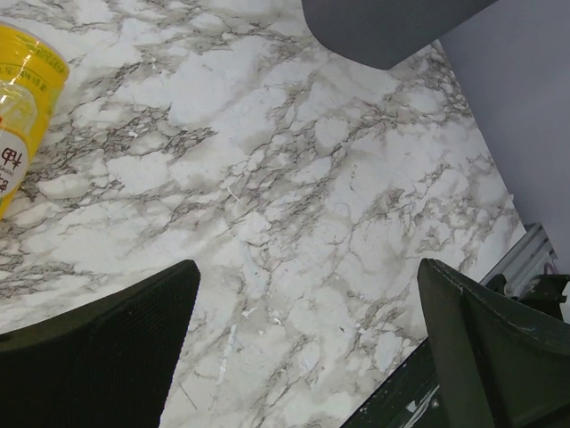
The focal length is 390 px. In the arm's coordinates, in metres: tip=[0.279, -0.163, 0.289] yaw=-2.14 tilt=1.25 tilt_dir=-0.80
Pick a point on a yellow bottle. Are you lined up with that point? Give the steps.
Yellow bottle: at (6, 78)
Going straight down, the gripper lands at: (151, 310)
Offset right in the picture ≈ -0.137 m
Offset up in the picture ≈ 0.160 m
Picture right, in the arm's axes = (cos(yaw), sin(yaw)) = (cos(-2.14), sin(-2.14)) = (-0.539, -0.842)
Picture up, in the arm's axes = (-sin(yaw), cos(yaw)) = (0.842, -0.539)
Move = offset right × picture right + offset up × picture up = -0.137 × (-0.539, -0.842) + 0.160 × (0.842, -0.539) = (0.209, 0.029) m
Goal = tip + move = (0.279, -0.163) + (0.209, 0.029) = (0.488, -0.134) m
Distance to move = √(0.209² + 0.029²) = 0.211 m
Lined up (within 0.02 m)? 0.211 ≥ 0.02, so no
